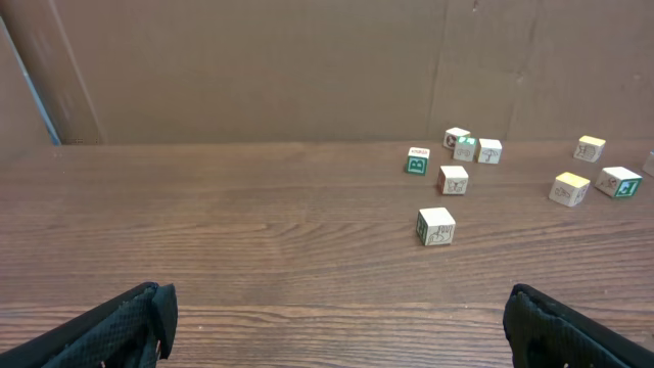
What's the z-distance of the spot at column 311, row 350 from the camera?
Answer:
Depth: 26 cm.
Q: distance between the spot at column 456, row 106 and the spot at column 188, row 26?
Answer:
48 cm or so.
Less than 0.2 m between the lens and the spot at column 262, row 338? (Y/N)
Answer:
N.
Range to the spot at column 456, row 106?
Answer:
Its depth is about 59 cm.
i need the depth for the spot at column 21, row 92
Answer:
I'd estimate 61 cm.
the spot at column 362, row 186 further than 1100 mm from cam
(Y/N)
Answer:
N.
